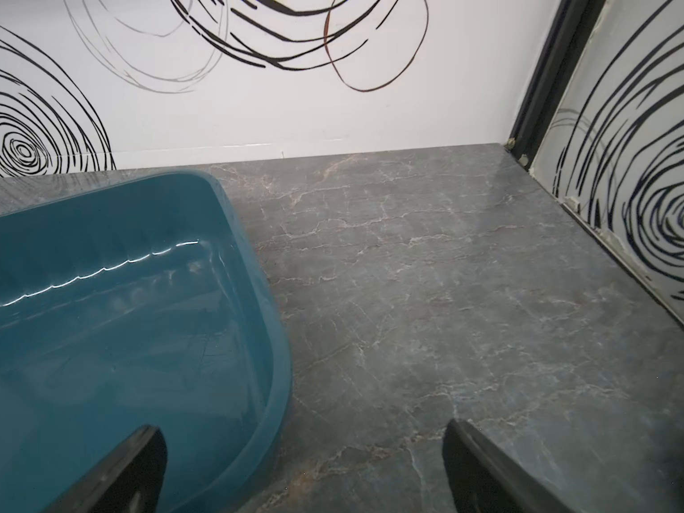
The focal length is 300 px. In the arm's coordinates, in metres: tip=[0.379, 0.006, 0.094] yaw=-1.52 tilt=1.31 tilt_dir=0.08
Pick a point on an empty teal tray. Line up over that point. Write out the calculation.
Empty teal tray: pixel (69, 325)
Where the gripper would land: (317, 508)
Error right in the image ≈ -0.195 m
Error up in the image ≈ 0.110 m
Image right, in the arm's axes = (cos(yaw), sin(yaw)) = (cos(-1.52), sin(-1.52)) = (0.051, -0.999)
Image up, in the arm's axes = (-sin(yaw), cos(yaw)) = (0.999, 0.051)
Move = error right · image right + error up · image up = -0.195 · (0.051, -0.999) + 0.110 · (0.999, 0.051) = (0.100, 0.200) m
New position = tip + move = (0.379, 0.006) + (0.100, 0.200) = (0.479, 0.206) m
Length of the move = √(0.100² + 0.200²) = 0.224 m
Lined up before the move (within 0.02 m)? 0.224 ≥ 0.02, so no
